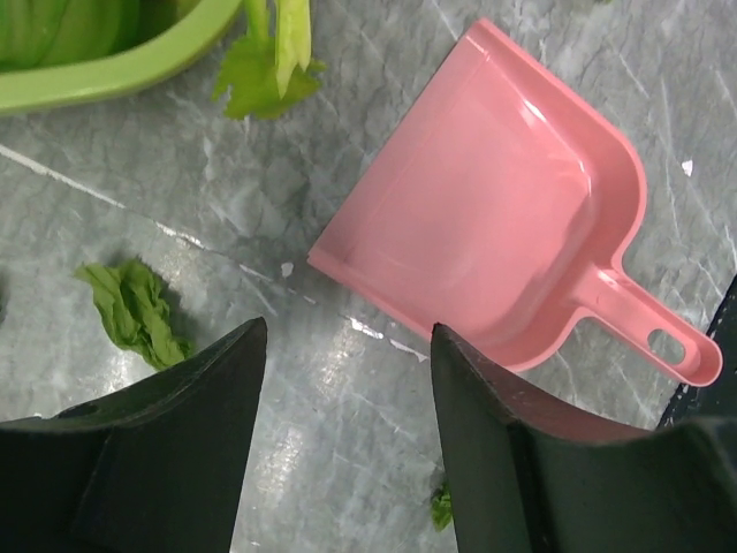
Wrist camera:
After rotating the photo 90 degrees counterclockwise, is the pink dustpan lower or higher than the handle?
Answer:
Lower
If a vertical line swept across the image from right to left, which would it hit last: the pink dustpan or the handle?
Answer:
The pink dustpan
